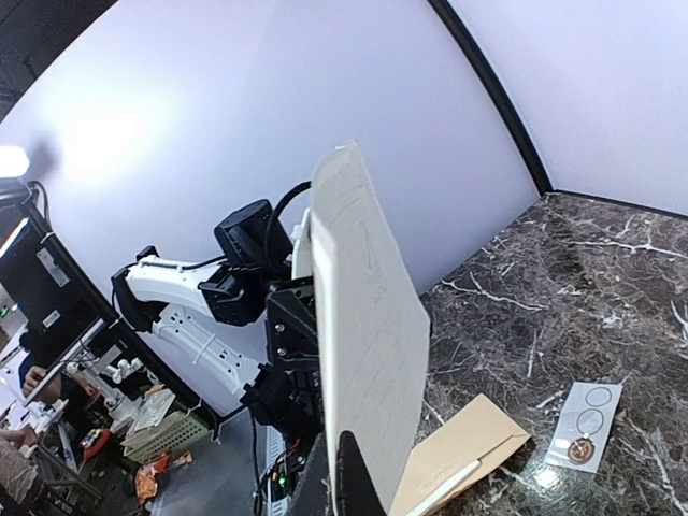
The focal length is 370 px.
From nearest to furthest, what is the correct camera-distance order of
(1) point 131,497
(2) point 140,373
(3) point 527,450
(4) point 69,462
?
(3) point 527,450 < (2) point 140,373 < (1) point 131,497 < (4) point 69,462

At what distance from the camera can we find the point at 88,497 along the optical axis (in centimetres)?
228.9

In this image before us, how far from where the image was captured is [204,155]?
27.10 inches

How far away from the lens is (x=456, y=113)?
750 mm

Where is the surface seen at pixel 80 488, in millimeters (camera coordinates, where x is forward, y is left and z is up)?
(2286, 2253, -2036)

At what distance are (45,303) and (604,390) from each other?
112.0 cm

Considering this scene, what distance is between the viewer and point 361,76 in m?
0.699

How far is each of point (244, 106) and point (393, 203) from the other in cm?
37.1

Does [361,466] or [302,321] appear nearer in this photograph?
[361,466]

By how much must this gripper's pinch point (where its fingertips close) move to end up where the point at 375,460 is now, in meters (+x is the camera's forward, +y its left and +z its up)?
(0.014, -0.013, -0.014)

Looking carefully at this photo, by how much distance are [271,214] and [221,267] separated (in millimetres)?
127

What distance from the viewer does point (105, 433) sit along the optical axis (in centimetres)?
221.0

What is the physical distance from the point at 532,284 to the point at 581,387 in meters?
0.246

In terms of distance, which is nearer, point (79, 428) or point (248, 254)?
point (248, 254)

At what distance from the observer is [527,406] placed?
399 millimetres

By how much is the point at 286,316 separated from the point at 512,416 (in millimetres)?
333

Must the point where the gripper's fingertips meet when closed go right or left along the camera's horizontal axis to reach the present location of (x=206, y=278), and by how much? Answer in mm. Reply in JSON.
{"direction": "left", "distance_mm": 158}

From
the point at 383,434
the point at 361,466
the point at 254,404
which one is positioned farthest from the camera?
the point at 254,404

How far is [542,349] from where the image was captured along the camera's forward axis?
454 mm

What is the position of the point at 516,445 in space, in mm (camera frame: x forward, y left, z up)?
(360, -215, -220)

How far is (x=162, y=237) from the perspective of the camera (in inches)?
28.09

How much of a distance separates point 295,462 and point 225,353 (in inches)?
8.87

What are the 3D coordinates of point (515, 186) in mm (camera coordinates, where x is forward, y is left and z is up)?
(815, -443, 177)

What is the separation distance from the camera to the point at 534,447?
13.59 inches

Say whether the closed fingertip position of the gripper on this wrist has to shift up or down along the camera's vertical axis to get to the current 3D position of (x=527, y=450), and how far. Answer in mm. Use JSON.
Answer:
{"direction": "down", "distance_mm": 171}

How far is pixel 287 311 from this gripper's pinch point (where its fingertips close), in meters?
0.181

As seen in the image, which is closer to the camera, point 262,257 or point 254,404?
point 262,257
